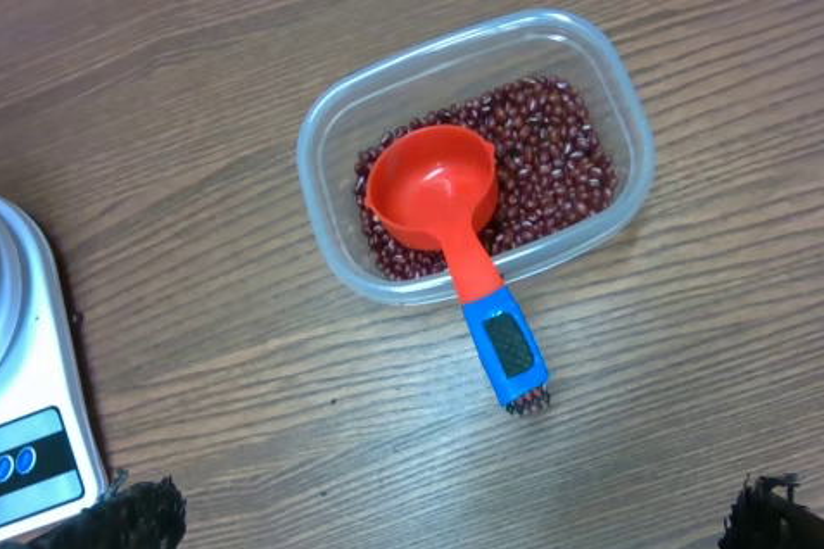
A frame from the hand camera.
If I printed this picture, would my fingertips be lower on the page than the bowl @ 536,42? yes
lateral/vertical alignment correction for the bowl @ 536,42 0.036 m to the right / 0.076 m up
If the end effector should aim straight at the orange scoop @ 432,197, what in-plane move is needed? 0.016 m to the left / 0.000 m up
